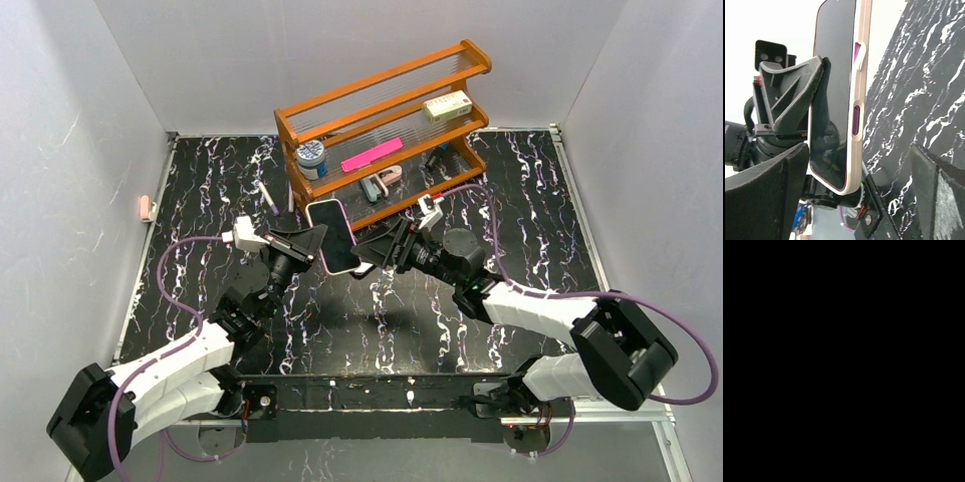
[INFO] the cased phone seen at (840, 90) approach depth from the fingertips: 3.2cm
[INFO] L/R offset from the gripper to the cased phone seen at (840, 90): Left: 1.2cm
